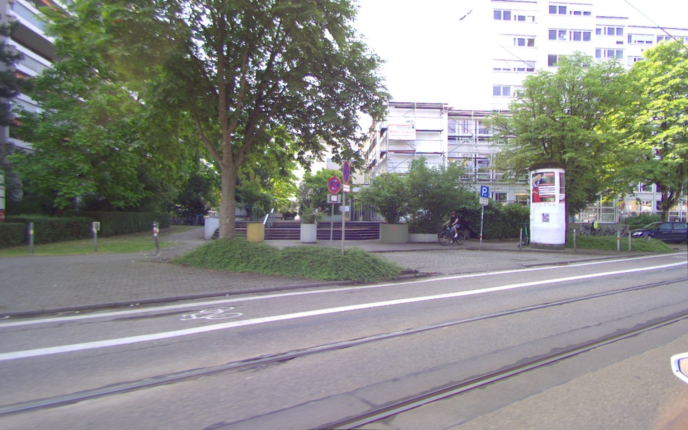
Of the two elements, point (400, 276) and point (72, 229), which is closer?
point (400, 276)

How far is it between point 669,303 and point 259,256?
9710 mm

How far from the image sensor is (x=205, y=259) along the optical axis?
1080cm

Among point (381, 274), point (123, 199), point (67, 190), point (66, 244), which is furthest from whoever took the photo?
point (123, 199)

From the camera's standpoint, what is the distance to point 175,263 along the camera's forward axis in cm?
1014

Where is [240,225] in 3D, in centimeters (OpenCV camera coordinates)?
(-686, 50, 2272)

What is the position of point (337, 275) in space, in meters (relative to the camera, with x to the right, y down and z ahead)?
(-0.25, 1.45, 9.18)

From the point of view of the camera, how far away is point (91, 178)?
16.5 metres

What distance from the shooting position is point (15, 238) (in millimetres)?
12015

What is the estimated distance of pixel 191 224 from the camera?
91.8 ft

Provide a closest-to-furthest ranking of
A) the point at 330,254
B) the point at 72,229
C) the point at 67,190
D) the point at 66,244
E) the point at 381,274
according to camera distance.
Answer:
the point at 381,274 → the point at 330,254 → the point at 66,244 → the point at 72,229 → the point at 67,190

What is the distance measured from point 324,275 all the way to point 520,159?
16001mm

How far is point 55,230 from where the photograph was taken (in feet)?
45.1

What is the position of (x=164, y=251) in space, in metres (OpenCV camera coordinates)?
(-6.45, 1.16, 12.50)

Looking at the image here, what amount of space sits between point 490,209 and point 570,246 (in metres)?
5.71

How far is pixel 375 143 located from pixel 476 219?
1427cm

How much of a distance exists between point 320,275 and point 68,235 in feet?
40.0

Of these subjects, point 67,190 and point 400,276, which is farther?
point 67,190

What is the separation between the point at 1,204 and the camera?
52.0 feet

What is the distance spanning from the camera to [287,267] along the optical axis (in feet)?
32.6

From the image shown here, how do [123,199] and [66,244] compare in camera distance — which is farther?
[123,199]

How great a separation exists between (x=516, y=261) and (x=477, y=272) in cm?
364

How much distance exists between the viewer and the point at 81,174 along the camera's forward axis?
53.4ft
